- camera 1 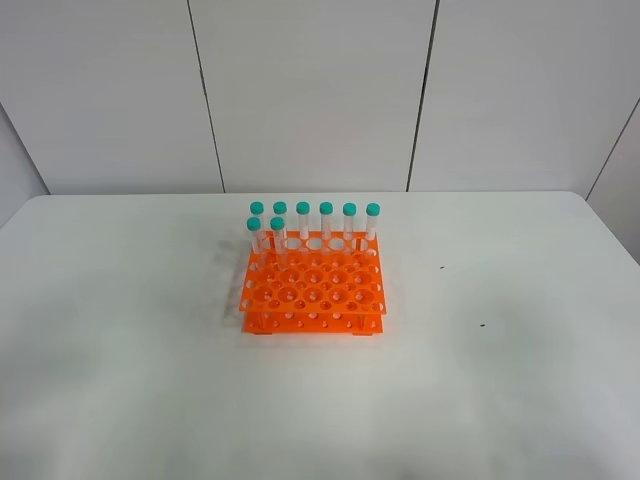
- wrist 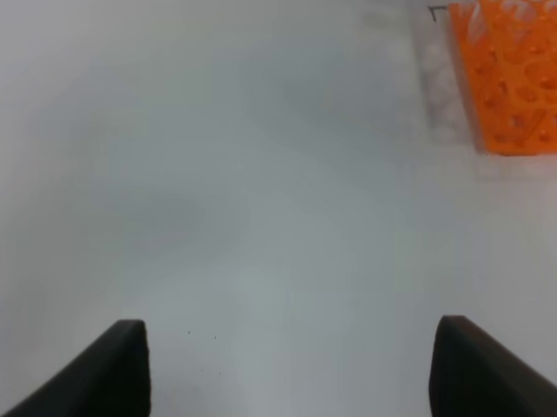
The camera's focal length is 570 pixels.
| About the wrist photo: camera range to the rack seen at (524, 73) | 41.2 centimetres. |
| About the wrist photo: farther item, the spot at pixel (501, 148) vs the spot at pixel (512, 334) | The spot at pixel (501, 148). |
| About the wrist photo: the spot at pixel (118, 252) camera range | 38.1 centimetres. |
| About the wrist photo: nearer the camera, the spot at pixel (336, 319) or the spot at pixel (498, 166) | The spot at pixel (336, 319). |
